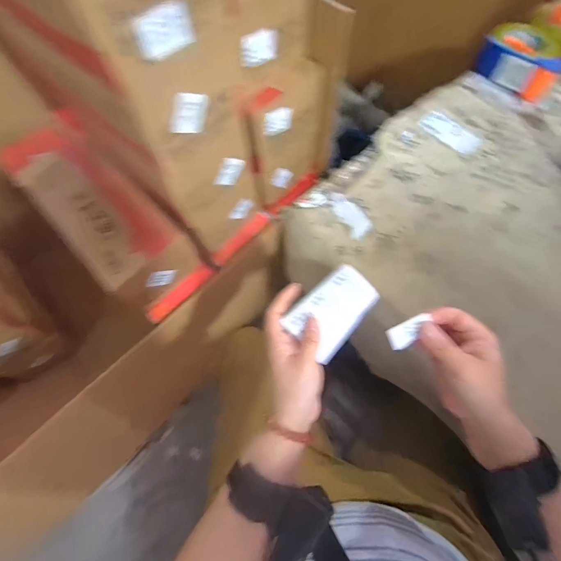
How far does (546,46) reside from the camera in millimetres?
754

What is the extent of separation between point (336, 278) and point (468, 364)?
14.8cm

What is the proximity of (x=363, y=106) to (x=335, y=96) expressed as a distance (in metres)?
0.09

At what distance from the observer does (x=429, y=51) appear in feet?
3.48

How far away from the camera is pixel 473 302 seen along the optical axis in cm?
49.8

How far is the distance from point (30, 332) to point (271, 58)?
0.72m

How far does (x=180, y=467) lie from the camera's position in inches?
39.57

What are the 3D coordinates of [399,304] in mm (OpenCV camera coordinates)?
(184, 36, 496)

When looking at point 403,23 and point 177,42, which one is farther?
point 403,23

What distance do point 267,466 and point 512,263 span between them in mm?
494

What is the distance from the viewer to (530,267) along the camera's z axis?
0.51 meters

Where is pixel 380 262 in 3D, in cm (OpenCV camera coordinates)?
(16.0, -2.9, 51.4)

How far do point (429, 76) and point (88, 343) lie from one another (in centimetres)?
138.5

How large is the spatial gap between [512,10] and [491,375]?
3.293 ft

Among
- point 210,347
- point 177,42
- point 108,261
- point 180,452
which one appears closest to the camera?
point 177,42

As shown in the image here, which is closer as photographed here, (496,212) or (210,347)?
(496,212)

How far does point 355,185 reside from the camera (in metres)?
0.57

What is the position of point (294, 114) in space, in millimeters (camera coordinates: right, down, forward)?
(20, -237, 458)

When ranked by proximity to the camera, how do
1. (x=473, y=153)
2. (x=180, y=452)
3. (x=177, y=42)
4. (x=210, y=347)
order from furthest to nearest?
(x=180, y=452) → (x=210, y=347) → (x=473, y=153) → (x=177, y=42)

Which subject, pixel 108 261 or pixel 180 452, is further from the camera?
pixel 180 452

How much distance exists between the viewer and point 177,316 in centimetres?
54.5

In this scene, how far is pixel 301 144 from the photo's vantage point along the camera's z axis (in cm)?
52.6

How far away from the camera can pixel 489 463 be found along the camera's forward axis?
0.31 meters
